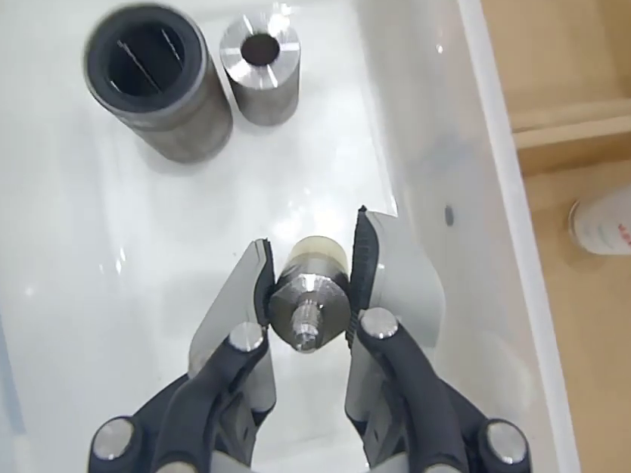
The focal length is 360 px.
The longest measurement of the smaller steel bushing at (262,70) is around 2.2in.
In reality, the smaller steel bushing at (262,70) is 1.4in wide.
